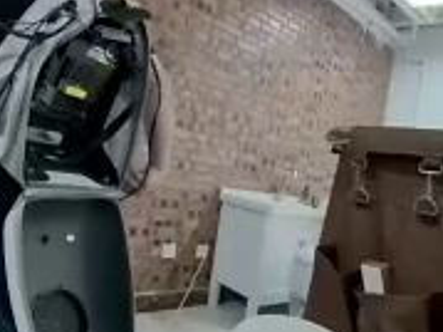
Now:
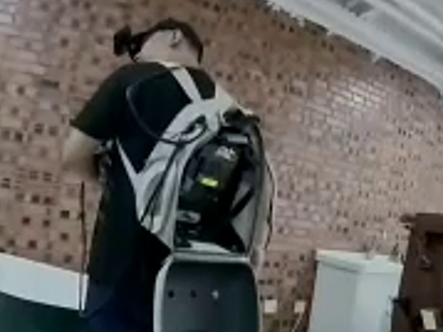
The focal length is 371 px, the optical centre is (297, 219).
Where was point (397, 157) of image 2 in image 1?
[312, 92]
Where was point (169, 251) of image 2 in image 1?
[19, 184]
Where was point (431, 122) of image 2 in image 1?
[350, 59]
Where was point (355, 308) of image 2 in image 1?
[262, 252]
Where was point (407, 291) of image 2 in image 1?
[332, 234]
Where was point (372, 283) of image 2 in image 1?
[281, 226]
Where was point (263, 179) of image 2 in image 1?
[146, 91]
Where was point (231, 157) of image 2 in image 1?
[107, 61]
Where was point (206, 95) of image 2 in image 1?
out of view
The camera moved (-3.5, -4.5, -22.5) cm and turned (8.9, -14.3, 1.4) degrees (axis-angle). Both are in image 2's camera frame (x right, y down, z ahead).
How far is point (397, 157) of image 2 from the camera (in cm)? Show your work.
Same point in image 1: (312, 92)
Lens distortion: small
Without the rotation = (312, 92) rotated by (-8.9, 14.3, -1.4) degrees = (403, 149)
Shift in y = 149 − 157 = -8 px, too small to triangulate
Depth ≈ 311.0 cm
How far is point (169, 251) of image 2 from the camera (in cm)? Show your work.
Same point in image 1: (19, 184)
Lens distortion: too large to triangulate
Depth ≈ 92.1 cm
